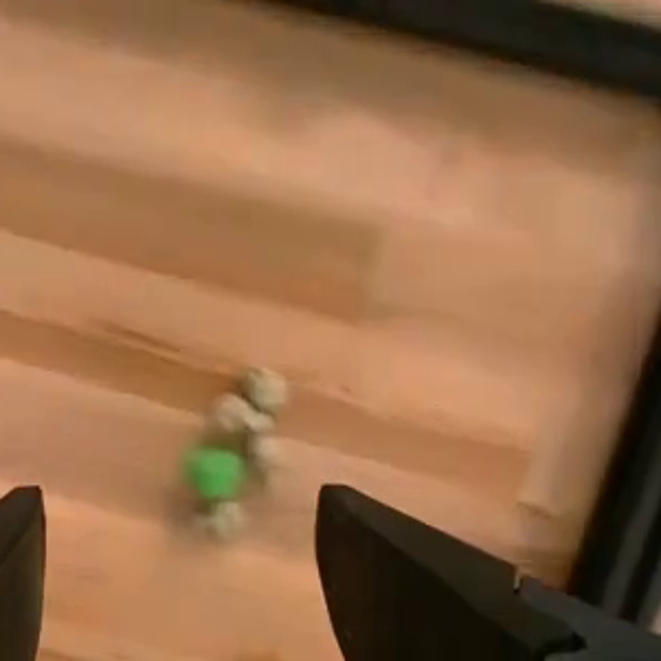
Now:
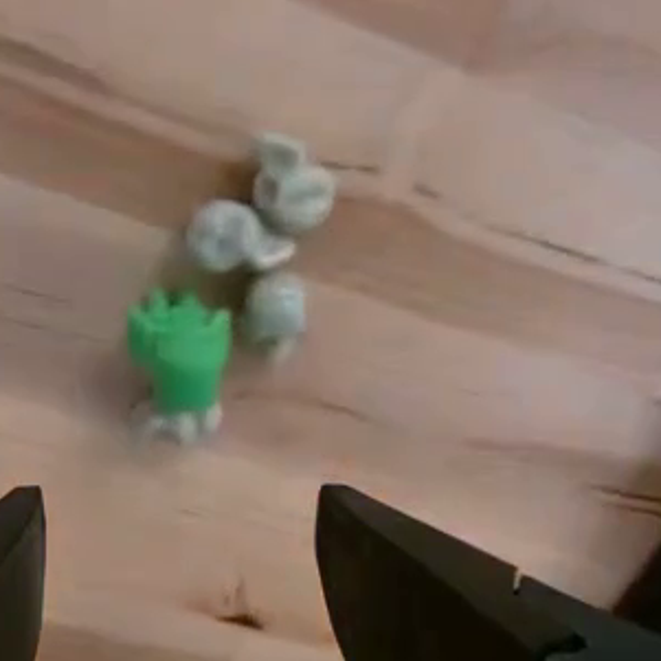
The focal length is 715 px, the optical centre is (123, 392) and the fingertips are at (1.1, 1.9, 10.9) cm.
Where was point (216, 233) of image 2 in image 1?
[228, 413]
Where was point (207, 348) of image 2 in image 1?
[225, 464]
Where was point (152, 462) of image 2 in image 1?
[204, 555]
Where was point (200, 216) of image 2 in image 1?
[218, 404]
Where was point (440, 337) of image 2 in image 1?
[371, 468]
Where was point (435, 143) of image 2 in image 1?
[344, 364]
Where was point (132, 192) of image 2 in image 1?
[179, 395]
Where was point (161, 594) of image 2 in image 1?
[213, 651]
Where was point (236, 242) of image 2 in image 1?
[239, 417]
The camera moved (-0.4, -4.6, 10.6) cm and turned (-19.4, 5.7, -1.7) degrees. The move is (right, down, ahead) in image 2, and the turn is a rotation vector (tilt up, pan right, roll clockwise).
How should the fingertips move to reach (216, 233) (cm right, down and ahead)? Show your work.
Match in image 1: (228, 413)
Lens distortion: small
With the camera's turn undone = (228, 413) rotated by (19.4, -5.7, 1.7) degrees = (162, 167)
Disparity in y = 167 - 233 = -66 px
Pixels from centre = 167 - 392 = -225 px
Depth = (focal length × move down - pixels from centre × move ahead) / disparity = (715 × (-4.6) - (-225) × 10.6) / (-66) = (-3289 - (-2385)) / (-66) = -904 / (-66) = 13.7 cm
Right of the camera = (x - centre x) × depth / focal length = (216 - 123) × 13.7 / 715 = 1.8 cm
Down from the camera = (y - centre y) × depth / focal length = (233 - 392) × 13.7 / 715 = -3.0 cm
Offset = (right, down, depth) - fingertips = (1.8, -3.0, 13.7) - (1.1, 1.9, 10.9) = (0.7, -4.9, 2.8) cm
Between the fingers? no
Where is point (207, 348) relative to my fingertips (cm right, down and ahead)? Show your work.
Match in image 1: (225, 464)
Lens distortion: small
With the camera's turn undone = (225, 464) rotated by (19.4, -5.7, 1.7) degrees = (156, 221)
Disparity in y = 221 - 348 = -127 px
Pixels from centre = 221 - 392 = -171 px
Depth = (focal length × move down - pixels from centre × move ahead) / disparity = (715 × (-4.6) - (-171) × 10.6) / (-127) = (-3289 - (-1812.6)) / (-127) = -1476.4 / (-127) = 11.6 cm
Right of the camera = (x - centre x) × depth / focal length = (207 - 123) × 11.6 / 715 = 1.4 cm
Down from the camera = (y - centre y) × depth / focal length = (348 - 392) × 11.6 / 715 = -0.7 cm
Offset = (right, down, depth) - fingertips = (1.4, -0.7, 11.6) - (1.1, 1.9, 10.9) = (0.3, -2.6, 0.7) cm
Between the fingers? no
